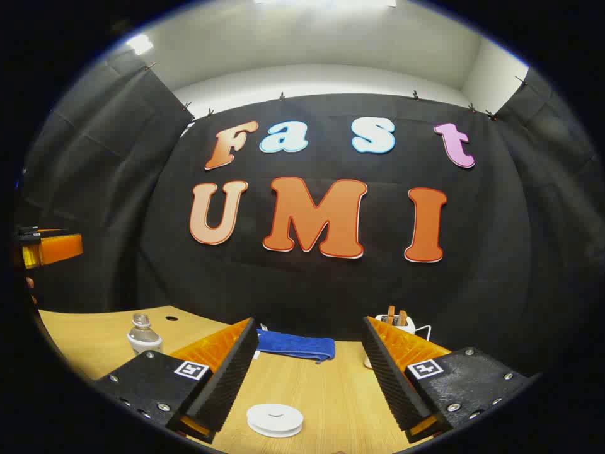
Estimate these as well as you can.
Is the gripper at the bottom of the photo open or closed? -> The gripper is open, with a wide gap between its two fingers.
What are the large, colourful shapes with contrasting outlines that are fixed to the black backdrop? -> Letters of the alphabet
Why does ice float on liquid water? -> Ice floats because it is less dense than liquid water.
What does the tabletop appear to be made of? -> Wood or a wood-effect material
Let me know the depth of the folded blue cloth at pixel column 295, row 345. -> ~52 cm.
